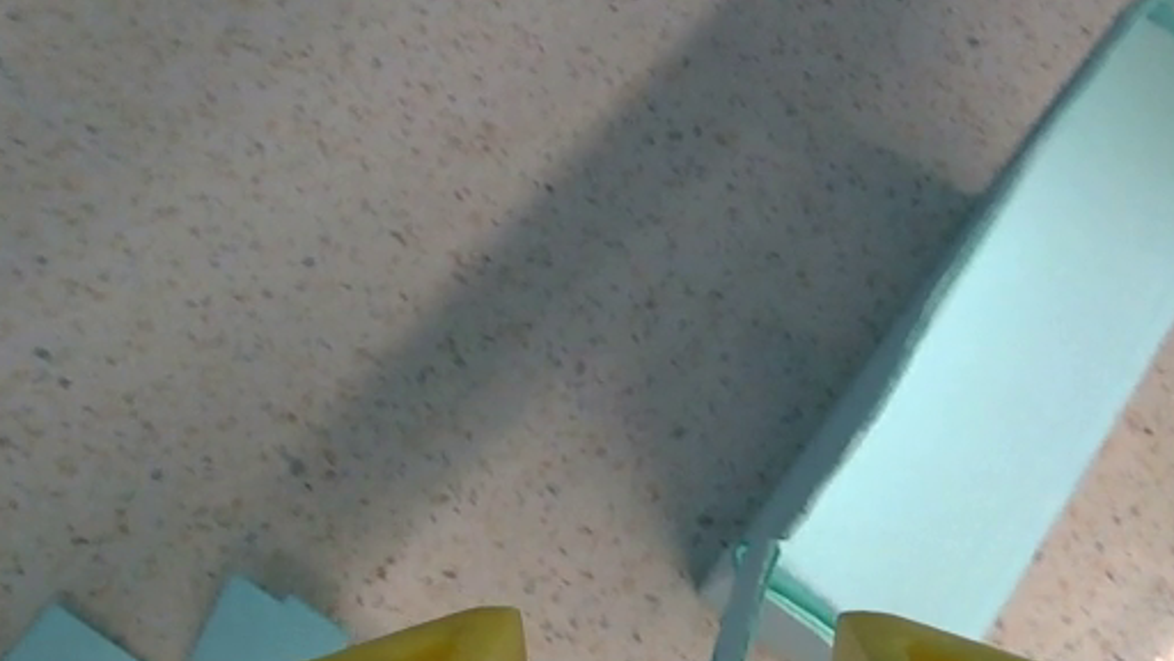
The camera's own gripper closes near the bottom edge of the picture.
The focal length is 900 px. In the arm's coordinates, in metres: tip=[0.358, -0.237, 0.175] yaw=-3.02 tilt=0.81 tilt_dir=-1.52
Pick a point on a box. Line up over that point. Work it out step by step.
Box: pixel (1058, 352)
Going straight down, the gripper lands at: (639, 646)
Offset right in the picture: about 0.074 m
Offset up in the picture: about 0.053 m
Picture right, in the arm's axes = (cos(yaw), sin(yaw)) = (cos(-3.02), sin(-3.02)) = (-0.993, -0.121)
Picture up, in the arm's axes = (-sin(yaw), cos(yaw)) = (0.121, -0.993)
Move = offset right * picture right + offset up * picture up = 0.074 * (-0.993, -0.121) + 0.053 * (0.121, -0.993) = (-0.067, -0.062) m
New position = tip + move = (0.358, -0.237) + (-0.067, -0.062) = (0.291, -0.299) m
Distance to move = sqrt((-0.067)^2 + (-0.062)^2) = 0.091 m
Lined up already (within 0.02 m)? 0.091 >= 0.02, so no
